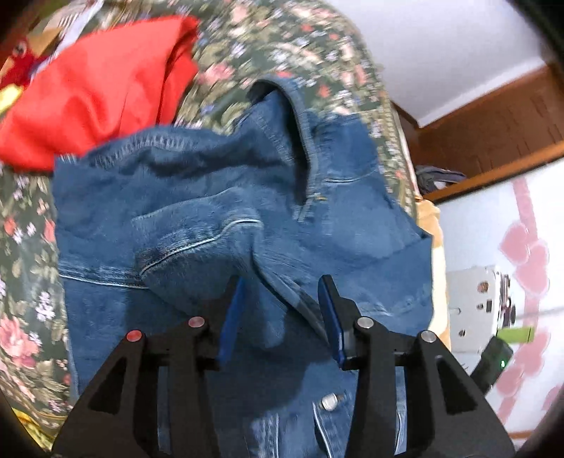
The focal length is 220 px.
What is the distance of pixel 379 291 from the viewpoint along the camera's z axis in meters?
0.218

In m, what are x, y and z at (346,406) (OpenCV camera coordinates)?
(0.056, 0.156, 0.135)

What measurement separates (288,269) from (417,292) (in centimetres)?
21.0

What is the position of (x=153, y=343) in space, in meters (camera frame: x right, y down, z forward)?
(-0.049, 0.044, 0.063)

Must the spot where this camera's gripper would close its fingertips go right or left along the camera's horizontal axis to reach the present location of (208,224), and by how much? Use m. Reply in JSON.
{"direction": "left", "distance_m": 0.050}

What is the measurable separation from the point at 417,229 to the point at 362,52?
46.4cm

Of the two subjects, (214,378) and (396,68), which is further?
(396,68)

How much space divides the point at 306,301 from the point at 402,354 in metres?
0.093

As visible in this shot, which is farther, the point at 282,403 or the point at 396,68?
the point at 396,68

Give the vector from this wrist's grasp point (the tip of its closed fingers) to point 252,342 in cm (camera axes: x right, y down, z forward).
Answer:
(-2.1, 4.5, 0.3)

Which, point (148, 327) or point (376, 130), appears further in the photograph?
point (376, 130)

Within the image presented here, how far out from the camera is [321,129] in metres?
0.196

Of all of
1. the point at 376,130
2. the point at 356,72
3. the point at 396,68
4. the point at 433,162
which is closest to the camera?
the point at 376,130

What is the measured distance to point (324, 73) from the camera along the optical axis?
0.254 metres

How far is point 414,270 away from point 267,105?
0.287m

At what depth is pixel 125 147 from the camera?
0.441 feet

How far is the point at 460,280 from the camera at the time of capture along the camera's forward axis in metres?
0.664

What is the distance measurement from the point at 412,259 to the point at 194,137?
12.61 inches

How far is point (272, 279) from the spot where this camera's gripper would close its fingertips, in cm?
1.8

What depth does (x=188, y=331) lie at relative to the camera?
0.067 meters

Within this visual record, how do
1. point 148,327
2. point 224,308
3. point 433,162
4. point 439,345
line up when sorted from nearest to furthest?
point 439,345, point 224,308, point 148,327, point 433,162

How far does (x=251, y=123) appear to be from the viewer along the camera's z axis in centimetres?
14.6

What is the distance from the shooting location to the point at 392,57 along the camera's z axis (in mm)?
1065

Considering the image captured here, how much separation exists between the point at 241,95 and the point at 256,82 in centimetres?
3.7

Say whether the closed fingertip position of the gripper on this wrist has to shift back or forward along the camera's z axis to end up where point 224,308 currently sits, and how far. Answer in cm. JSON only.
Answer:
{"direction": "back", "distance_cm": 4.8}

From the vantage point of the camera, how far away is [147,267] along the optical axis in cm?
12.4

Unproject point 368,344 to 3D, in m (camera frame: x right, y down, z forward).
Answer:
(0.031, 0.041, 0.065)
